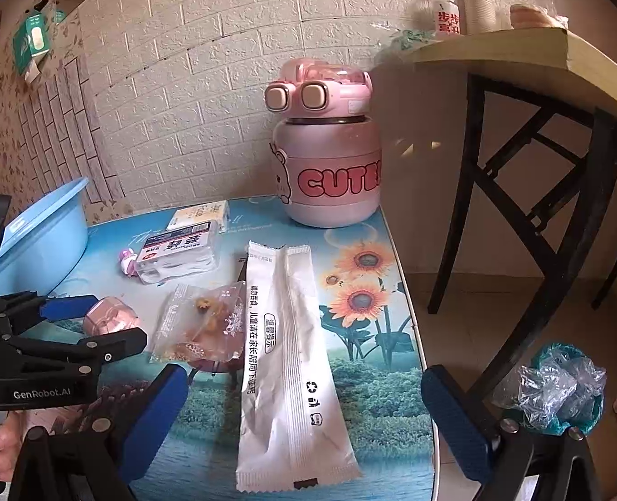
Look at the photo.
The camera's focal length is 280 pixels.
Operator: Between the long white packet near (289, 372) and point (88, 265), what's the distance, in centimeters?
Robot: 31.0 centimeters
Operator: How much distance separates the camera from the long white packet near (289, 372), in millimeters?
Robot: 125 millimeters
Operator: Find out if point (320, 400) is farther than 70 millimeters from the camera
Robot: yes
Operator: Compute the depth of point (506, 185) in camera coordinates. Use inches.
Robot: 21.4 inches
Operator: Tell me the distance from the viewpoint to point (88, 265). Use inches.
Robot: 10.6 inches
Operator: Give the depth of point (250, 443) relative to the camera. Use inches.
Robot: 3.9 inches
